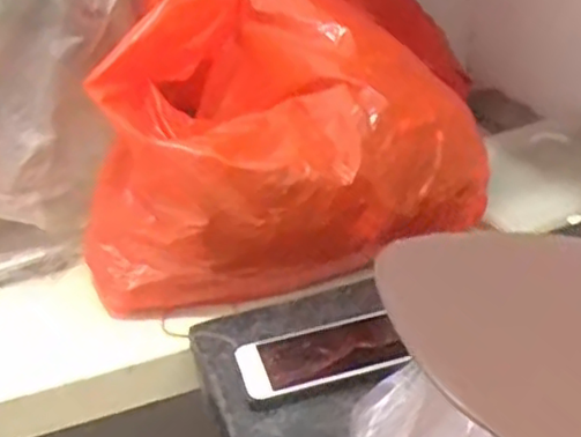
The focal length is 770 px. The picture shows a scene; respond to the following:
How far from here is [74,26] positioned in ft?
2.372

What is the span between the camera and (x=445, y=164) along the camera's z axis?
662 millimetres

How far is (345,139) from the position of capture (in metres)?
0.622

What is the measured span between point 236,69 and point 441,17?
0.527 meters

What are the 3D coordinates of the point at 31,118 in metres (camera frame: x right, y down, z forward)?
(-0.238, -0.092, 0.716)

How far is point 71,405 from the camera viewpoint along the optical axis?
0.583 meters

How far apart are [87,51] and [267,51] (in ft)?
0.554

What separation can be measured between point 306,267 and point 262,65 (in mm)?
226

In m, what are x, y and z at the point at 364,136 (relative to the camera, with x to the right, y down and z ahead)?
(0.060, -0.066, 0.624)

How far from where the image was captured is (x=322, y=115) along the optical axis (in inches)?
25.31

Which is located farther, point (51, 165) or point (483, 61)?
point (483, 61)

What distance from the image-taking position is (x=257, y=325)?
1.931 ft

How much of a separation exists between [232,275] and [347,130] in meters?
0.151

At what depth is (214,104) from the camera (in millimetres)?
767

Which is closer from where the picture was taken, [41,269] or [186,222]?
[186,222]

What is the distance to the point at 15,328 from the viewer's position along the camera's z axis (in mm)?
749

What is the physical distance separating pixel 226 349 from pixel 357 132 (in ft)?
0.669

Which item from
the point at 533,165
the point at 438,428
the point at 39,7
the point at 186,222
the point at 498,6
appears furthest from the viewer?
the point at 498,6

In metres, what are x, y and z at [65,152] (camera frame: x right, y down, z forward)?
(-0.218, -0.064, 0.752)

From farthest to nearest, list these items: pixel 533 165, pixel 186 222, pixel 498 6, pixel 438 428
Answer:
1. pixel 498 6
2. pixel 533 165
3. pixel 186 222
4. pixel 438 428

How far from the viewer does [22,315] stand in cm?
74.5

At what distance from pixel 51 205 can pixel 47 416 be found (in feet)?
0.813

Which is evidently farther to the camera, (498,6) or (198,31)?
(498,6)
